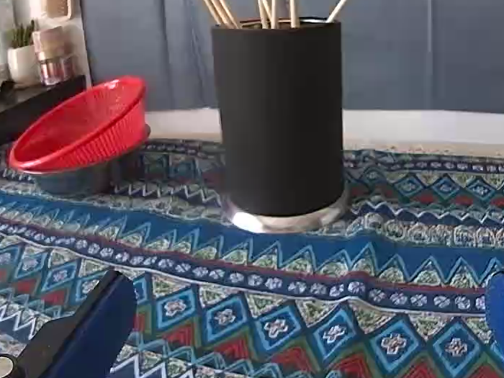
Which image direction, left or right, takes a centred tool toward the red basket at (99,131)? left
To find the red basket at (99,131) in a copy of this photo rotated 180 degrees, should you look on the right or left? right
